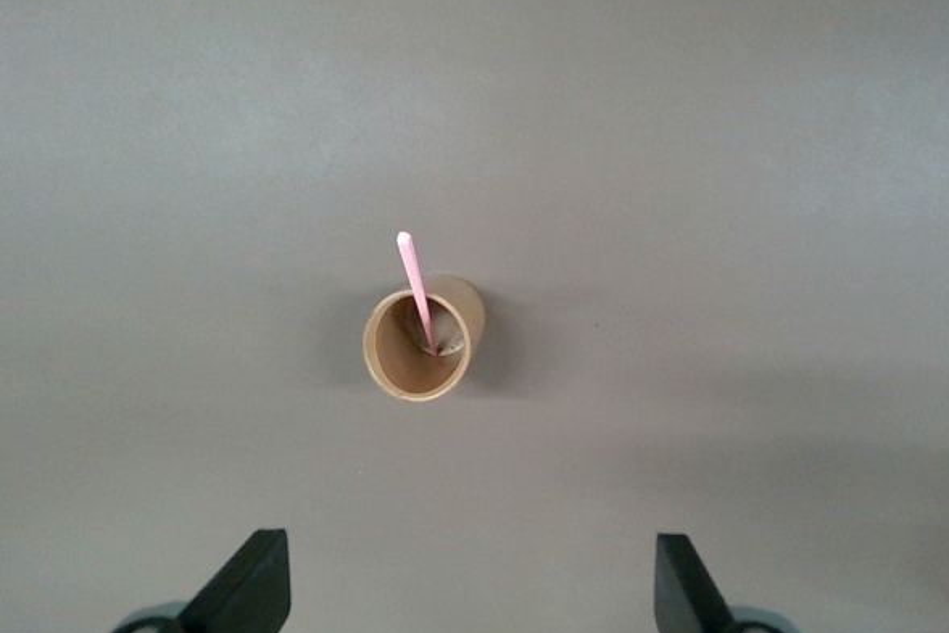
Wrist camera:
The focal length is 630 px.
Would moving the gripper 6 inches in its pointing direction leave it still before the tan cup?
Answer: Yes.
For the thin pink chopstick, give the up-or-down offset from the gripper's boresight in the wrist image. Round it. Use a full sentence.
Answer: In gripper coordinates, the vertical delta from the gripper's pointing axis to the thin pink chopstick is 3 inches up.
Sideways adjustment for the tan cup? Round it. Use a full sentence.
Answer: Seen from the wrist camera, the tan cup is offset from the fingertips by 3 inches left.
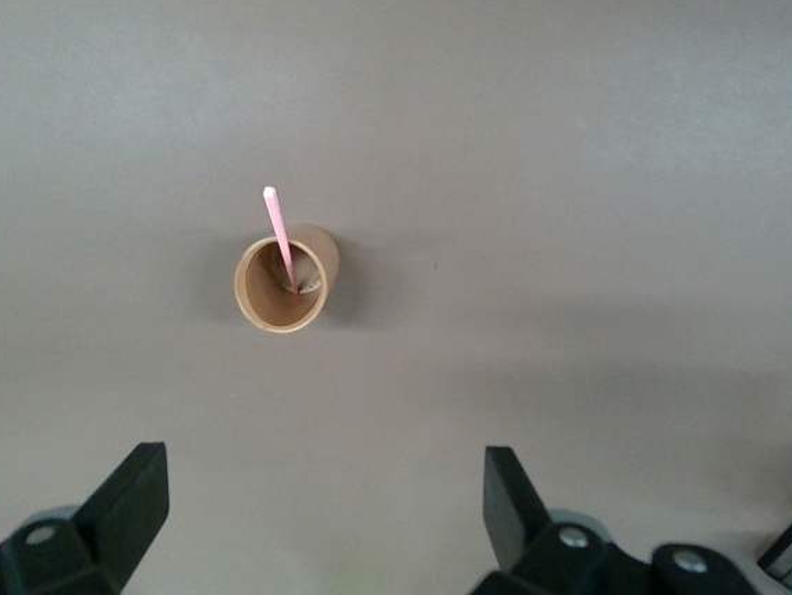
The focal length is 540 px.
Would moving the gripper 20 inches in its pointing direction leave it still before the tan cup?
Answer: No.
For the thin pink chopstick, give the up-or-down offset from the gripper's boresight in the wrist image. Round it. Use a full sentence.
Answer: In gripper coordinates, the vertical delta from the gripper's pointing axis to the thin pink chopstick is 3 inches up.
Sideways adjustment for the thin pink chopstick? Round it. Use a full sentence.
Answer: Seen from the wrist camera, the thin pink chopstick is offset from the fingertips by 2 inches left.
